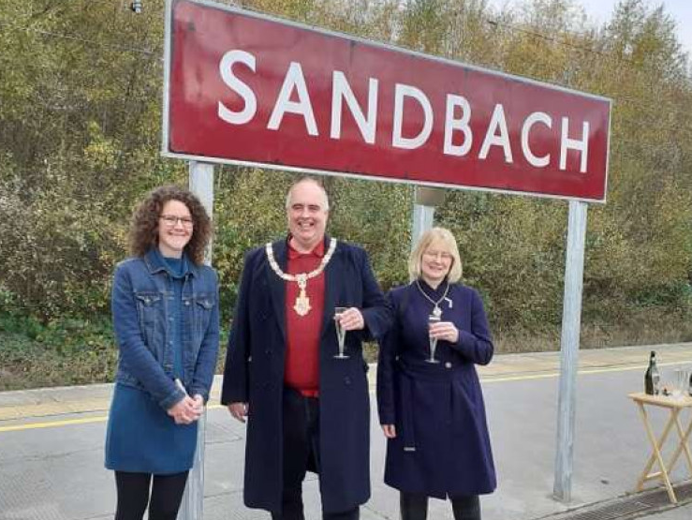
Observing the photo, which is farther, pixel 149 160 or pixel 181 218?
pixel 149 160

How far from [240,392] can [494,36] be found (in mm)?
16478

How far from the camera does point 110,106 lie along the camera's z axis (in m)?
11.4

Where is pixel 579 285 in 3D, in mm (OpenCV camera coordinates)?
(1465, 159, 4613)

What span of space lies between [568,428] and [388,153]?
227cm

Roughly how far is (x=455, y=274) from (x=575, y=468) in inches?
114

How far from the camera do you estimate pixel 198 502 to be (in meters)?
3.14

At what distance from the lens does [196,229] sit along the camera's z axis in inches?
114

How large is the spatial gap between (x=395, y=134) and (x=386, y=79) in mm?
267

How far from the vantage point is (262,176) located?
465 inches

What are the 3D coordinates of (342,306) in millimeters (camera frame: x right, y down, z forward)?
(-15, 189, 2965)

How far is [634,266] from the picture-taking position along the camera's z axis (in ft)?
54.0

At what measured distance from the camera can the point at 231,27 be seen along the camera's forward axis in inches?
119

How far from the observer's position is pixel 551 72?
60.3ft

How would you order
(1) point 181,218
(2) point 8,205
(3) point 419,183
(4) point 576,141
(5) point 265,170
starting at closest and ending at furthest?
(1) point 181,218 → (3) point 419,183 → (4) point 576,141 → (2) point 8,205 → (5) point 265,170

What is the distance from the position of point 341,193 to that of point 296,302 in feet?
33.7

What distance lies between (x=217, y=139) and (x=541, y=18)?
738 inches

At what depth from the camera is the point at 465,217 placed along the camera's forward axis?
577 inches

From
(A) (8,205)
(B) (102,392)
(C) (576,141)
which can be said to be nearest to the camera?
(C) (576,141)

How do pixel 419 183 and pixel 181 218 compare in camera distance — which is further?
pixel 419 183

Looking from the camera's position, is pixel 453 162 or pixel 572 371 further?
pixel 572 371

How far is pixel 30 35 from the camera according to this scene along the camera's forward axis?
33.4ft

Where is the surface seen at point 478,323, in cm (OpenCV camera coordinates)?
(61, 29, 335)
